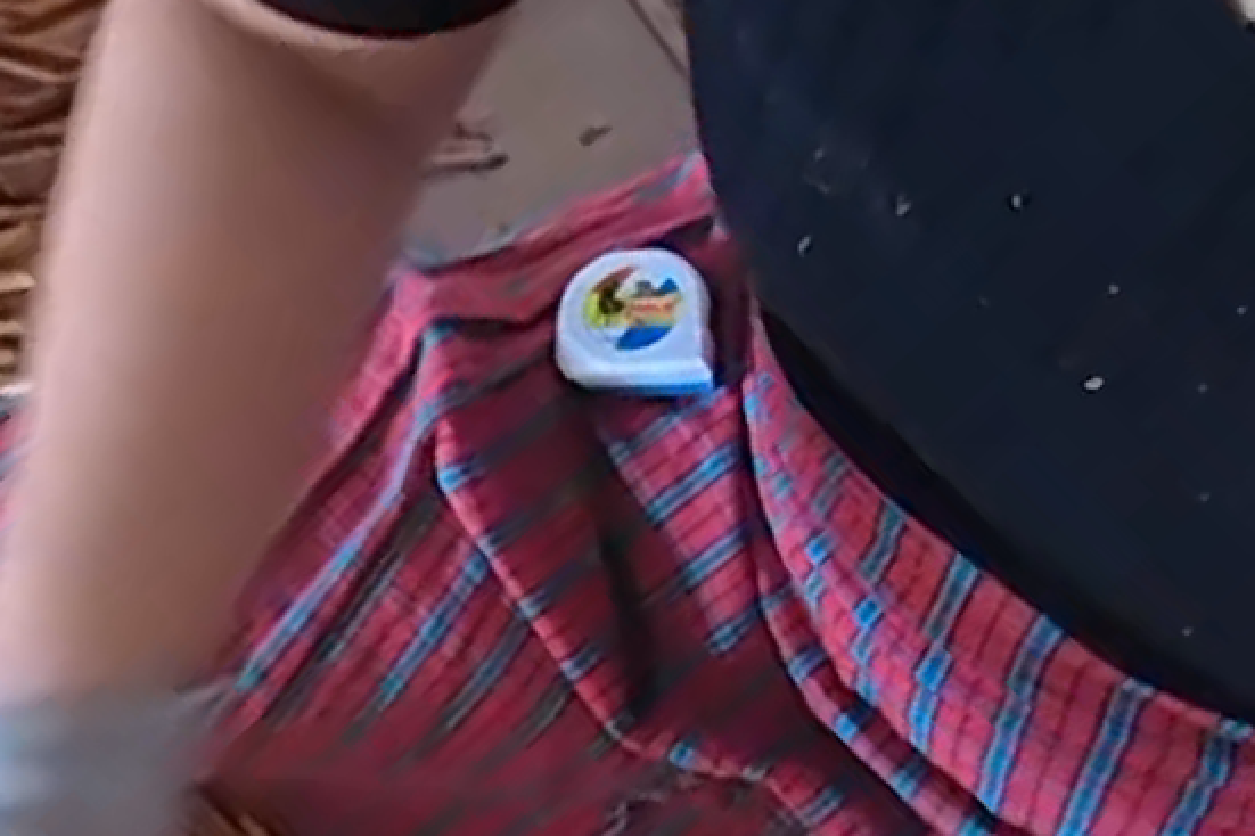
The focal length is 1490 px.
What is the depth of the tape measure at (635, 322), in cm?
50.9
